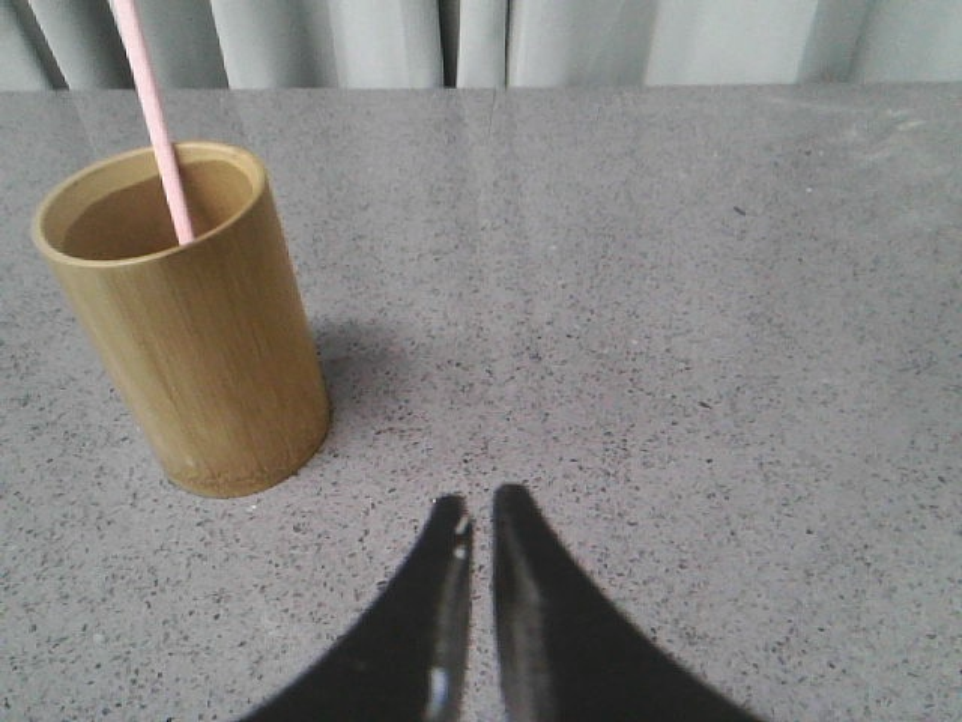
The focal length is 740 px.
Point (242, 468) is 2 centimetres above the countertop.
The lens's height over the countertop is 26 centimetres.
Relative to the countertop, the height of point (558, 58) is 2 centimetres.
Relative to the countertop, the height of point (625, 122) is 0 centimetres.
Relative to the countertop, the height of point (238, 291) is 10 centimetres.
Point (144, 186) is 11 centimetres above the countertop.
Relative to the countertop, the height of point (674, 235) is 0 centimetres.
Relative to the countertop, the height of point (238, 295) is 10 centimetres.
